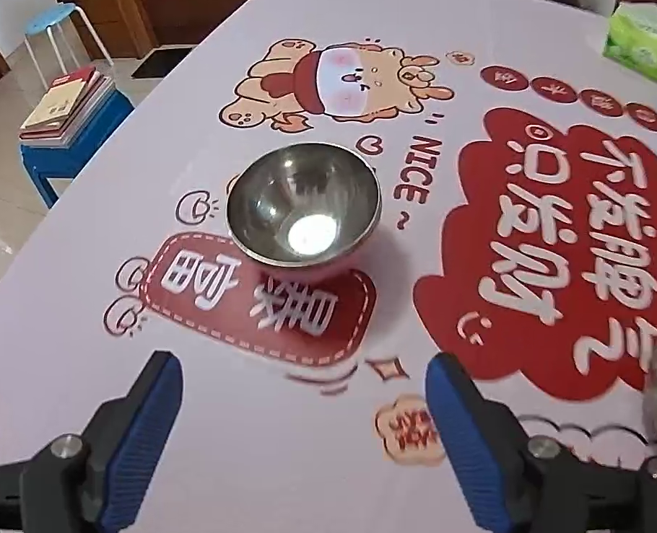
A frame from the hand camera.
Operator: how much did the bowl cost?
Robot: Can't tell the bowl's price from a photo.
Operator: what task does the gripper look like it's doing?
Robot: It looks like it's approaching the bowl on the table, maybe to pick it up.
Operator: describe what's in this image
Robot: A gripper with blue-padded fingers faces a shiny metal-lined bowl on a white tablecloth with red Chinese lettering and a cartoon animal, with stools in the background.
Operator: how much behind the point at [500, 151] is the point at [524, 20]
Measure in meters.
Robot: 0.154 m.
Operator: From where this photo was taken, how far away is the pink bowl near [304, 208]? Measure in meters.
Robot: 0.366 m.
